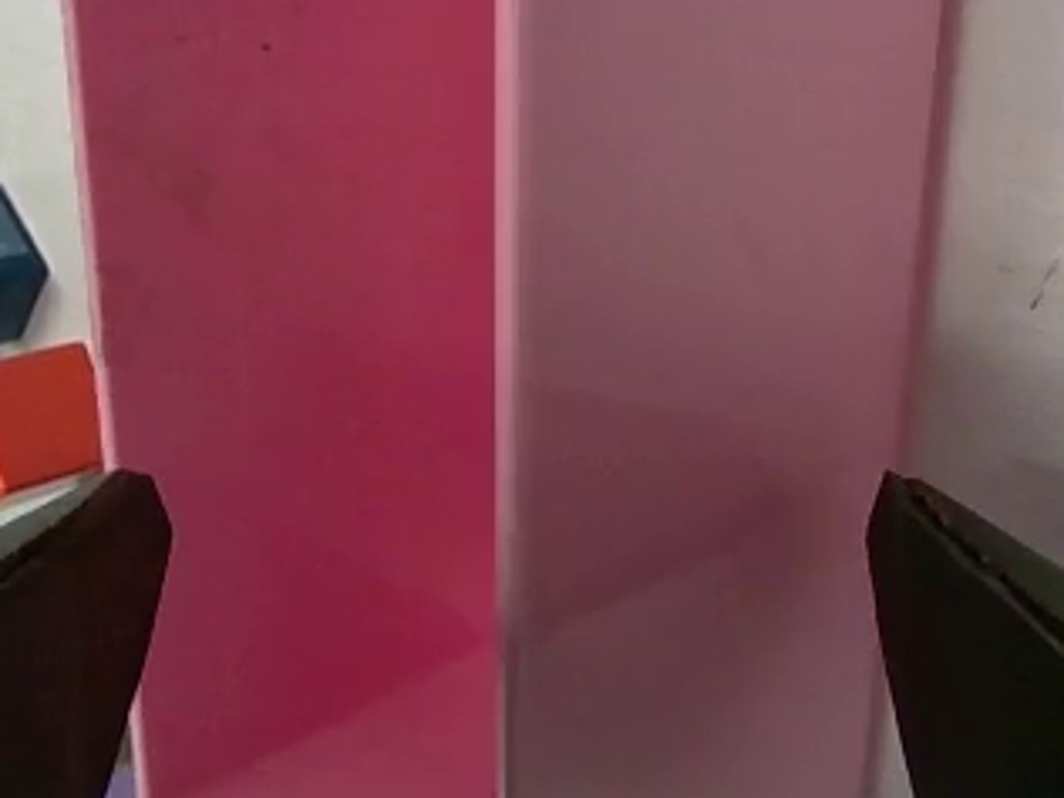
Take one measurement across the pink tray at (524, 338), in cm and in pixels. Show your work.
True size ≈ 9.9 cm
Opposite edges: (99, 338), (910, 338)
Apparent size = 910 − 99 = 811 px
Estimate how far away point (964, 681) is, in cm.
11.8
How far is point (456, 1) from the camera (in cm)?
18.4
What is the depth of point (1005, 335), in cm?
15.9
